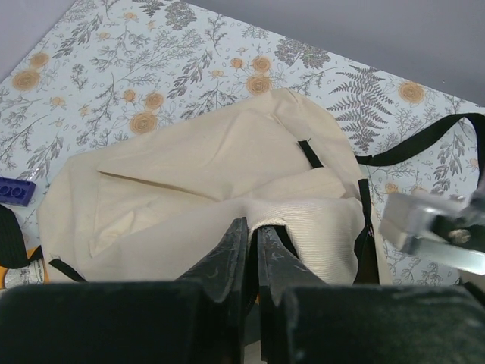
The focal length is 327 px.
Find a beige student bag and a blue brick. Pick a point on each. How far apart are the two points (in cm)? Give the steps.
Beige student bag: pixel (194, 167), depth: about 40.5 cm
Blue brick: pixel (6, 190), depth: about 41.7 cm
Gap across the image: about 24.8 cm
Depth gap = 41.7 - 40.5 = 1.2 cm
Straight-line distance = sqrt(gap across the image^2 + depth gap^2) = sqrt(24.8^2 + 1.2^2) = 24.8 cm
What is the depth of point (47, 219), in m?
0.383
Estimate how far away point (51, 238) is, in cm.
37.5
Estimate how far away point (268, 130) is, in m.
0.423
